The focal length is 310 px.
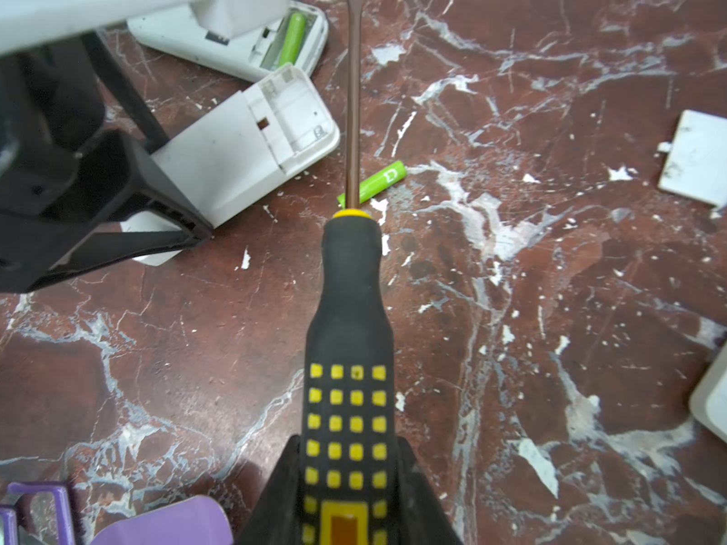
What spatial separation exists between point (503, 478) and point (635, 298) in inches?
4.52

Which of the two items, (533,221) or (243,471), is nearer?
(243,471)

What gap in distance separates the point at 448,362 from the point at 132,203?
160 millimetres

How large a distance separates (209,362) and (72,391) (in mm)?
86

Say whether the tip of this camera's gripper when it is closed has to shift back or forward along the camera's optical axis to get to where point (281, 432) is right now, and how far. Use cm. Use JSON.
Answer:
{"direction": "forward", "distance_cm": 7.2}

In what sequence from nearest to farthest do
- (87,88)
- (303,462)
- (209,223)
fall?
1. (303,462)
2. (87,88)
3. (209,223)

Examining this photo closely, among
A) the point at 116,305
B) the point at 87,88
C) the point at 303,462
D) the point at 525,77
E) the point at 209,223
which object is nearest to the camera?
the point at 303,462

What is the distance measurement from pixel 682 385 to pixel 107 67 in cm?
30.8

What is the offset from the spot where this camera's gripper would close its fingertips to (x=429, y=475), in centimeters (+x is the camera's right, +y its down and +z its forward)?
(4.1, 4.8, 6.8)

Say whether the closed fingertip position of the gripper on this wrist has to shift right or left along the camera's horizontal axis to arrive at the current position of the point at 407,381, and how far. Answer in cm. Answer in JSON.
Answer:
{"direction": "right", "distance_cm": 3.1}

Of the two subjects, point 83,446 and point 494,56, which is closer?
point 83,446

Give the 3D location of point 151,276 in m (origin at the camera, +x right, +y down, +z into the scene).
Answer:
(-0.133, 0.003, 0.183)

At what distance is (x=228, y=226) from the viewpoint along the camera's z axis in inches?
7.37

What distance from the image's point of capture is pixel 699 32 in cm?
20.5

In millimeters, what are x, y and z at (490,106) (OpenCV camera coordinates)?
(79, -97, 199)

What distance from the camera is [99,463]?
0.538ft

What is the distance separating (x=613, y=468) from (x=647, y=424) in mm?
27

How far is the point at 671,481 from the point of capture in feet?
0.526

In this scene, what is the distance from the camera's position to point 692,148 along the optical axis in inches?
7.34

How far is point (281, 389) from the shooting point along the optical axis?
0.170 m

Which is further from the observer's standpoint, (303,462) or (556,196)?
(556,196)

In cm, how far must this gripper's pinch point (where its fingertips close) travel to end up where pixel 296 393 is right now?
8.3

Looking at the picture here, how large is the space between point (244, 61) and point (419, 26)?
0.388ft

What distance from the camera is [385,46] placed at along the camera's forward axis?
0.685 feet

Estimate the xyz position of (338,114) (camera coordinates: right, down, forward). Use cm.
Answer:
(-1.7, -9.6, 20.0)

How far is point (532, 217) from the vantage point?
0.608 feet

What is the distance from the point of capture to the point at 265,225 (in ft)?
0.613
